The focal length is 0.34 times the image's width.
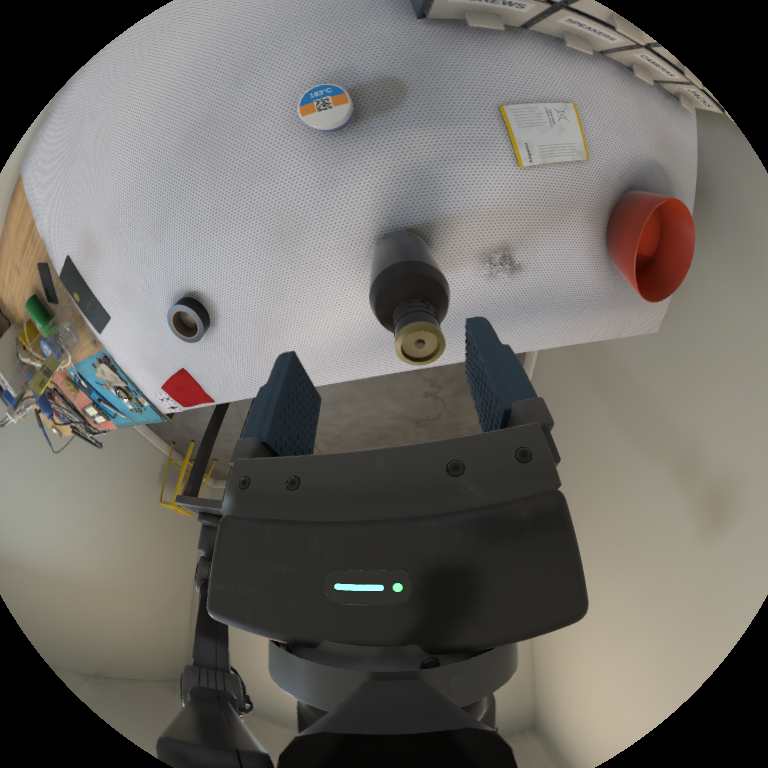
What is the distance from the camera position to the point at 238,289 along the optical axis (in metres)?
0.248

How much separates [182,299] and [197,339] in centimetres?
5.5

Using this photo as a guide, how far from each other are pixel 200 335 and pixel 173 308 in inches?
1.98

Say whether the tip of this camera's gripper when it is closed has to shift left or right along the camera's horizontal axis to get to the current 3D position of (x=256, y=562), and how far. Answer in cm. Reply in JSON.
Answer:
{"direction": "left", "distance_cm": 3.2}

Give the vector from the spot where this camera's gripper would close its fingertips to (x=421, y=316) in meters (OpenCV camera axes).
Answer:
(0.019, -0.025, 0.003)

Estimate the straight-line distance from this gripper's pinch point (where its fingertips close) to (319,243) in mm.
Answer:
164

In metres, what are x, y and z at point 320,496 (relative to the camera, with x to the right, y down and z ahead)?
(-0.016, 0.029, 0.062)

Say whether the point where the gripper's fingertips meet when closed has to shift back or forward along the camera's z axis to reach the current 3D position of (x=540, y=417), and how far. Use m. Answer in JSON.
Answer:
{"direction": "back", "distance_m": 0.062}

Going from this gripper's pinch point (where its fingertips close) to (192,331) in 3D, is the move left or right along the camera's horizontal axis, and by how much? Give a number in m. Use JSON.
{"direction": "left", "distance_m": 0.249}

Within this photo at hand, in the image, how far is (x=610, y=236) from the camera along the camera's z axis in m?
0.182

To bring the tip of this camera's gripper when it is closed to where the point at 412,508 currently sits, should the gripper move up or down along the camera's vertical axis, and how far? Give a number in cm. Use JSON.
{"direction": "down", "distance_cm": 3.9}

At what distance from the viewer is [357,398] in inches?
61.41

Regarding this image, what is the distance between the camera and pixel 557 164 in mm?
149

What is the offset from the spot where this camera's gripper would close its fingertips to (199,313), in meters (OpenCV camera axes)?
(-0.216, -0.072, 0.118)

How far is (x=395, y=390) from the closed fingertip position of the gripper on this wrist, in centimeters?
138.7

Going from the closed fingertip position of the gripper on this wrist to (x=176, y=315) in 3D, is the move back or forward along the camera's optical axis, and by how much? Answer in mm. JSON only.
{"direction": "forward", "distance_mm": 121}

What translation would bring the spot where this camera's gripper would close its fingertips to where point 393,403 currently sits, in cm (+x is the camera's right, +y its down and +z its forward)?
(5.7, 12.9, 147.0)

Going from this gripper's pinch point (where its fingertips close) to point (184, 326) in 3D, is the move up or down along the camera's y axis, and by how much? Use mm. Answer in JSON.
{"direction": "up", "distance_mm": 64}

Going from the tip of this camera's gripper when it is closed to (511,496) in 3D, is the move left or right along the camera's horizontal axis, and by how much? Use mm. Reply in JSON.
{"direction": "right", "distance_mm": 29}

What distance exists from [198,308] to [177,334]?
0.054 metres
